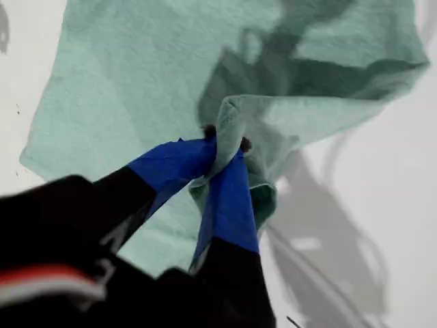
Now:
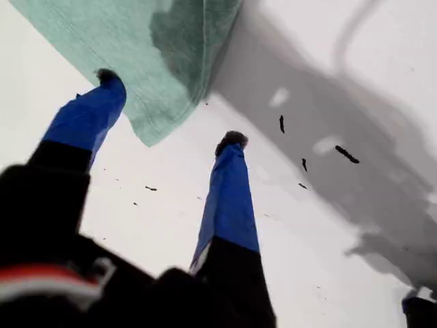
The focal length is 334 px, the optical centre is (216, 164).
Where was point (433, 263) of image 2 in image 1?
out of view
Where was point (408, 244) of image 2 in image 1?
out of view
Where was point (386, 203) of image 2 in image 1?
out of view
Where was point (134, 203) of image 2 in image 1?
out of view
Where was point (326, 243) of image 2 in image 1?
out of view
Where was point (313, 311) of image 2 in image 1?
out of view
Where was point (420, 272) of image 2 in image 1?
out of view
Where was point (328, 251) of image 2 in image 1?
out of view
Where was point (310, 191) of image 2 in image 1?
out of view
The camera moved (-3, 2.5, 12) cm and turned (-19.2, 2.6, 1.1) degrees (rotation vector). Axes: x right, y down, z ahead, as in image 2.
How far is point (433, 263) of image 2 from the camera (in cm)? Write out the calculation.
Match in image 1: out of view, so can't triangulate
Depth by eye ≈ 19.9 cm
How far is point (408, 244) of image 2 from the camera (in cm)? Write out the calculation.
Match in image 1: out of view, so can't triangulate
Depth by eye ≈ 19.8 cm
